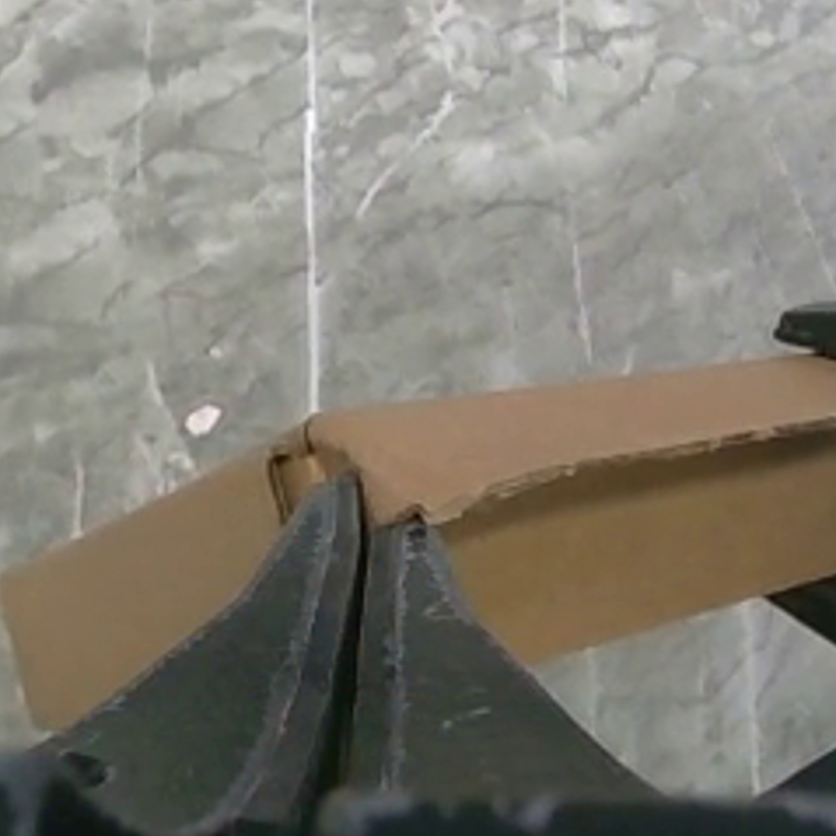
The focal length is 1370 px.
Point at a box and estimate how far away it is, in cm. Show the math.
Pixel: (599, 512)
Edge pixels: (601, 378), (635, 631)
Apparent span = sqrt((635 - 601)^2 + (631 - 378)^2) = 255 px
Real span: about 3.3 cm
Depth = focal length * real span / apparent span = 1370 * 3.3 / 255 = 17.7 cm
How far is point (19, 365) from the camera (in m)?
0.275
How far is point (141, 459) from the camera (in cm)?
28.4
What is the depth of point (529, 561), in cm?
16.8
